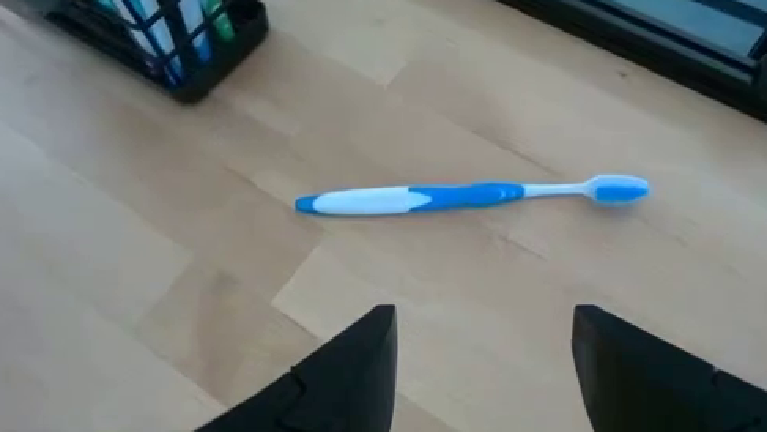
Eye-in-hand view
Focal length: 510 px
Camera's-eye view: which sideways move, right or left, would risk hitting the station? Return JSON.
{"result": "left"}
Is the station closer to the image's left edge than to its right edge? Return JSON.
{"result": "yes"}
